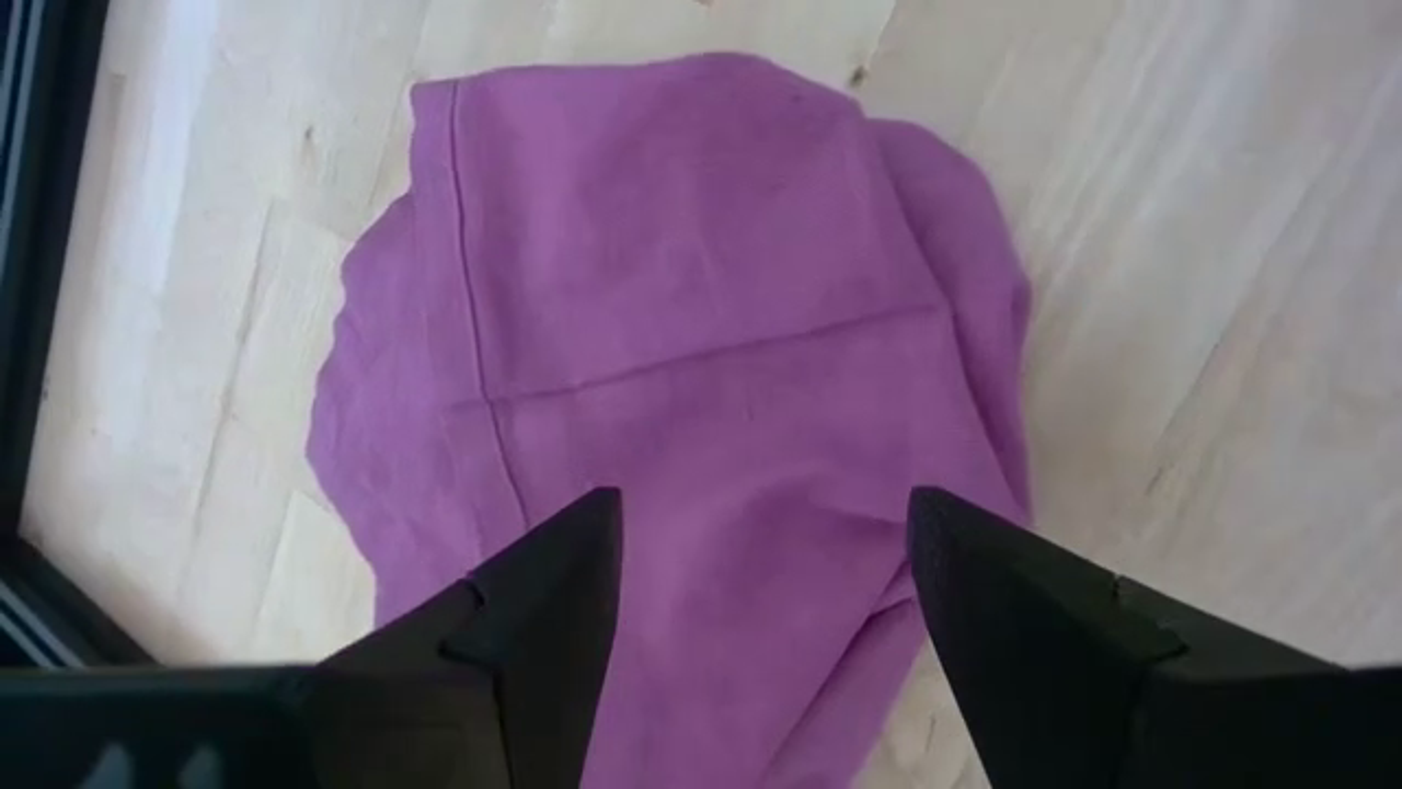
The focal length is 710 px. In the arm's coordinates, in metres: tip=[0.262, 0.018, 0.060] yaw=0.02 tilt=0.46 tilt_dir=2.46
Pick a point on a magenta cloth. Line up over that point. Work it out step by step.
Magenta cloth: at (684, 310)
Spot straight below the gripper: (833, 476)
Error right in the image: about -0.033 m
Error up in the image: about 0.037 m
Image right, in the arm's axes = (cos(yaw), sin(yaw)) = (cos(0.02), sin(0.02)) = (1.000, 0.020)
Image up, in the arm's axes = (-sin(yaw), cos(yaw)) = (-0.020, 1.000)
Move = error right * image right + error up * image up = -0.033 * (1.000, 0.020) + 0.037 * (-0.020, 1.000) = (-0.034, 0.036) m
Goal = tip + move = (0.262, 0.018) + (-0.034, 0.036) = (0.228, 0.054) m
Distance to move = sqrt((-0.034)^2 + 0.036^2) = 0.050 m
Lined up to begin with (within 0.02 m)? 0.050 >= 0.02, so no
